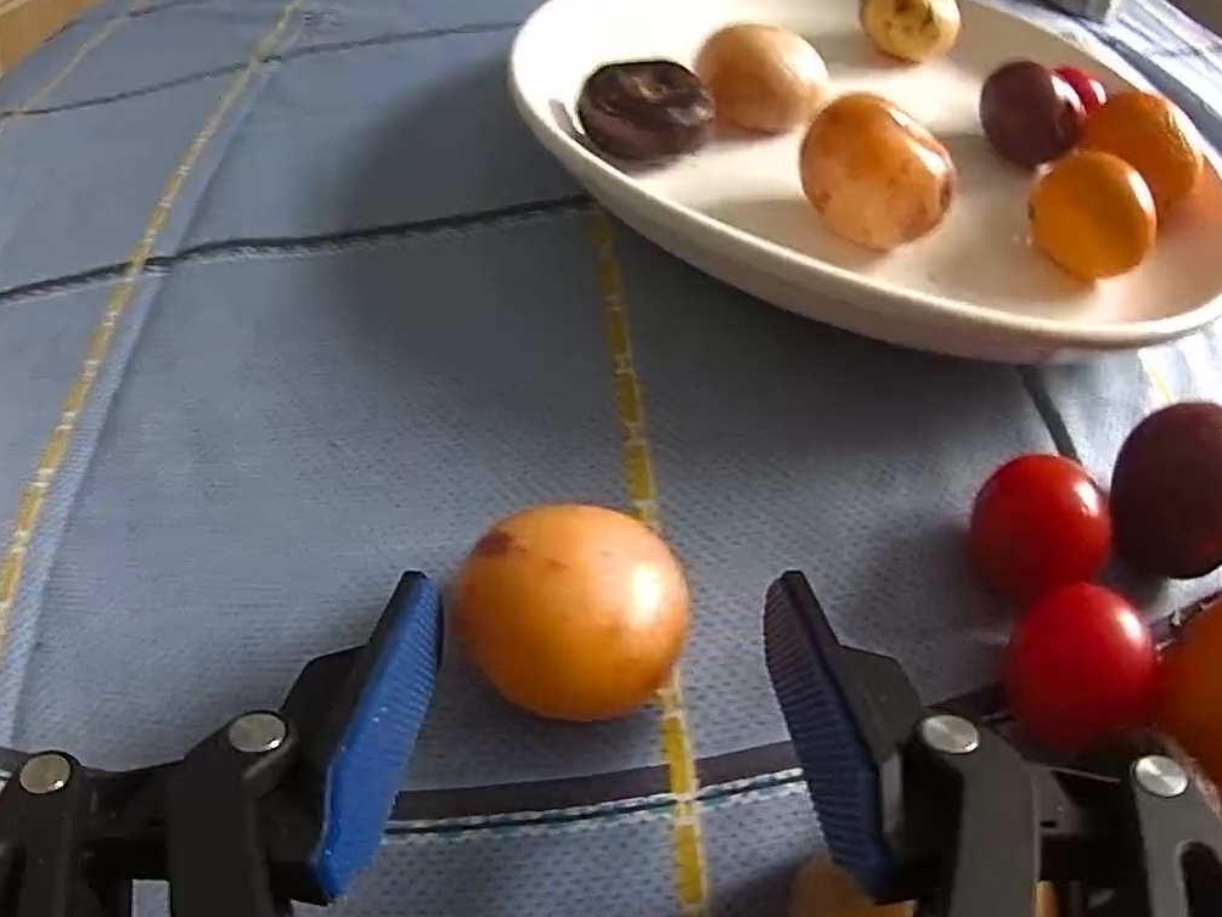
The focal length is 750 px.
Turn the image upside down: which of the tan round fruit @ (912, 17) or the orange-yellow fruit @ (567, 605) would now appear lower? the tan round fruit
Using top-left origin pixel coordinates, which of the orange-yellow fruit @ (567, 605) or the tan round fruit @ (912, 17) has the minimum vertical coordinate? the tan round fruit
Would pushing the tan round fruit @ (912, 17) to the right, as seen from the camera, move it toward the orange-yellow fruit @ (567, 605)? no
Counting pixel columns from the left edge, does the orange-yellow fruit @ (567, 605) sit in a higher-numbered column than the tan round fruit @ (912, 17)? no
